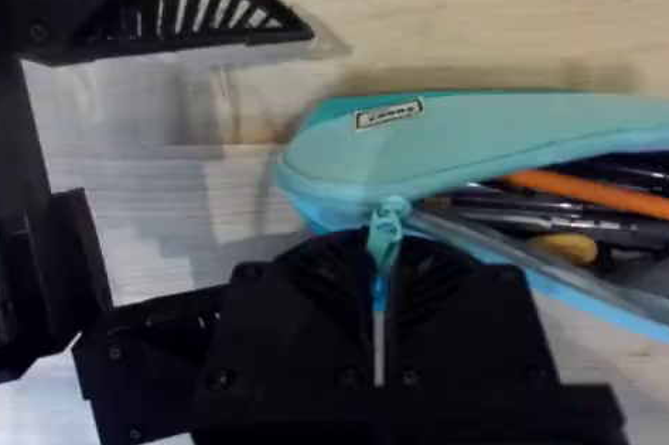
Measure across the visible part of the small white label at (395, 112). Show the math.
Physical size ≈ 2.9 cm
Opposite edges: (357, 121), (423, 107)
Apparent size = √((423 - 357)² + (121 - 107)²) = 67 px
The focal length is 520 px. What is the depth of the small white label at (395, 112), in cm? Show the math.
Depth = focal length × physical size / apparent size = 520 × 2.9 / 67 = 22.5 cm
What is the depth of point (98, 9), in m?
0.158
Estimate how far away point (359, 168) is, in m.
0.206
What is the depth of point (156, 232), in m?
0.306
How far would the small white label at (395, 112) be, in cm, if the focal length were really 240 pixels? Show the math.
Depth = focal length × physical size / apparent size = 240 × 2.9 / 67 = 10.4 cm
